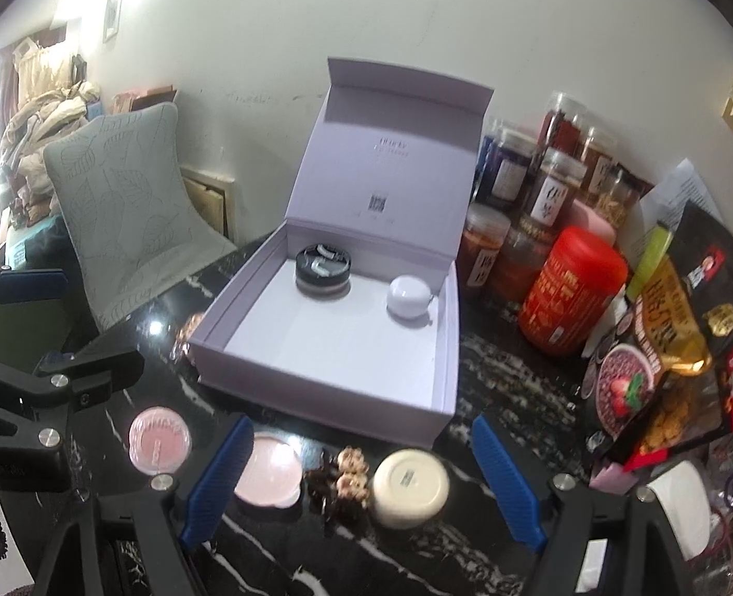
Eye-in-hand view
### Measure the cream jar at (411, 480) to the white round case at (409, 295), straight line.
0.206 meters

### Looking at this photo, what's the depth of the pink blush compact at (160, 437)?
0.186 meters

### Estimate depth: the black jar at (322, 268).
0.365 meters

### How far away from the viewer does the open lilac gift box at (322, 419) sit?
0.253 meters

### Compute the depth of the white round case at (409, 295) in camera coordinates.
0.349 meters

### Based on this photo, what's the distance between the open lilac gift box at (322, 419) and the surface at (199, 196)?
0.968 meters

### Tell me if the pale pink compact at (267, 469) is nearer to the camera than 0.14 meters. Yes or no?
no

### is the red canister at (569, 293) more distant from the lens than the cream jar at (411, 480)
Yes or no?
yes

